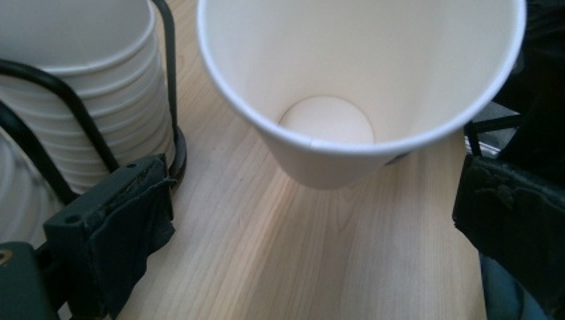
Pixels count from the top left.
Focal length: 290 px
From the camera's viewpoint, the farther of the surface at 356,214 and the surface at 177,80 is the surface at 177,80.
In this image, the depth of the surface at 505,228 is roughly 0.067 m.
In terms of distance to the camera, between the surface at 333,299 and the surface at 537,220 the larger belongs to the surface at 333,299.
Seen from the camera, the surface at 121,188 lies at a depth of 0.070 m.
